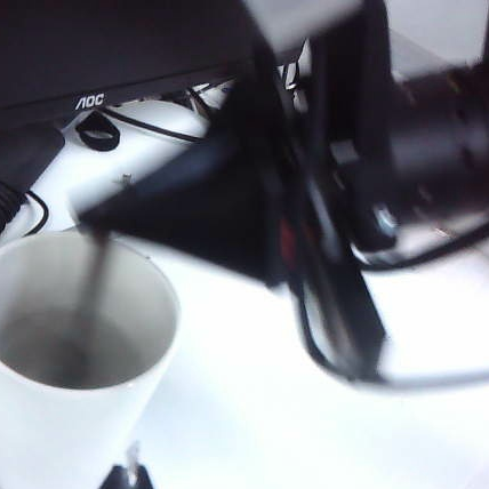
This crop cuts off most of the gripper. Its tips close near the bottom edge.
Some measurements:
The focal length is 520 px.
**Measured only along the gripper's pointing direction, how far away from the fingertips is the spoon at [90, 289]?
(A) 7.7 cm
(B) 14.1 cm**
B

**Can you confirm the spoon at [90, 289] lies to the right of the end effector?
(A) No
(B) Yes**
A

